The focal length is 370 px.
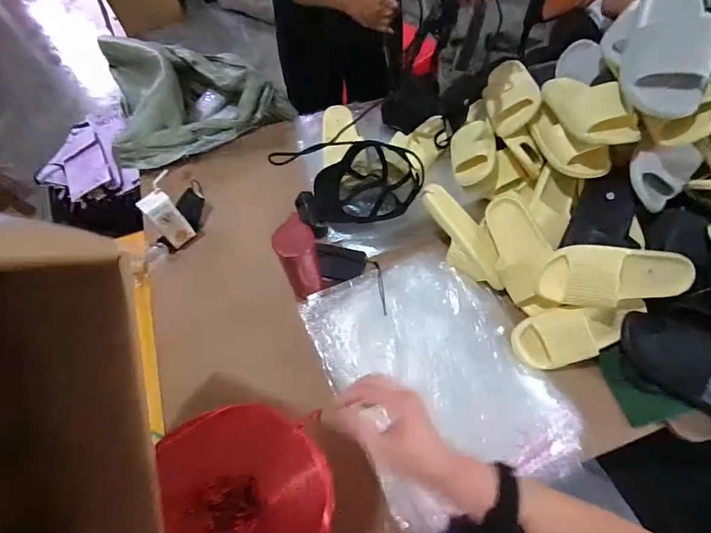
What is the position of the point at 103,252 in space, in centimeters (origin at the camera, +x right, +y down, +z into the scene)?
(-13.9, -0.8, 20.6)

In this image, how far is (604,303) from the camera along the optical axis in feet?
2.153

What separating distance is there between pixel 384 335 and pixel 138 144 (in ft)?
2.430

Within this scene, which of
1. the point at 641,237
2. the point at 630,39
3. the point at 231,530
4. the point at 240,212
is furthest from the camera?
the point at 240,212

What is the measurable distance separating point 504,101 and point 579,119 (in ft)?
0.534

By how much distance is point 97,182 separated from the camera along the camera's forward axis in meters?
1.041

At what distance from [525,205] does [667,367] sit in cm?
39.6

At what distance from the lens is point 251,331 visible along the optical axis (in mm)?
779

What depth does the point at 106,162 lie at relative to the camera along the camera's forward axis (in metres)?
1.066

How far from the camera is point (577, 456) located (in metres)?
0.652

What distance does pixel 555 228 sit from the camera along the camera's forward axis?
2.498 feet

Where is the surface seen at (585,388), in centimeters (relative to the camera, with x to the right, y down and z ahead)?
(43.7, 23.2, 70.7)

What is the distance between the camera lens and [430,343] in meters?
0.706

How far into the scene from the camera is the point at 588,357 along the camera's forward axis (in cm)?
69.3

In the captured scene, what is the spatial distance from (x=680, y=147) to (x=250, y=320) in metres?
0.861

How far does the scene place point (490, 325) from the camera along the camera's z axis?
0.718 m

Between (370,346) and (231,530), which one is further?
(370,346)

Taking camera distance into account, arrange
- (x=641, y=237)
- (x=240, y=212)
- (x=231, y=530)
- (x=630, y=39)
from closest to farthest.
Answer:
1. (x=231, y=530)
2. (x=630, y=39)
3. (x=641, y=237)
4. (x=240, y=212)

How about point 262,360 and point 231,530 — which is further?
point 262,360

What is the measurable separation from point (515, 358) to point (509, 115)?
52.0 cm

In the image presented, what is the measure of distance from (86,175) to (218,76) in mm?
481

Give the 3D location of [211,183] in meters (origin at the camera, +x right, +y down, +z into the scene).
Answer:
(-0.355, -0.205, 0.915)

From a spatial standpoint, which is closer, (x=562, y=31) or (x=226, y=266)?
(x=226, y=266)
